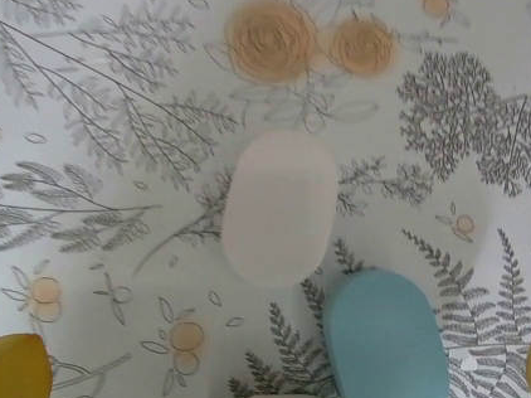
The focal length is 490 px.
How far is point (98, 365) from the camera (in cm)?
18.9
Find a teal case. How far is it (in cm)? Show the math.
Position in the image: (381, 331)
Endpoints: (334, 369), (441, 337)
Apparent span = √((441 - 334)² + (369 - 337)²) = 112 px
True span ≈ 4.1 cm
Distance from the camera = focal length × true span / apparent span = 490 × 4.1 / 112 = 17.9 cm
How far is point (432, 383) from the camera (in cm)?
17.6
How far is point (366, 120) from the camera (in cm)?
21.6
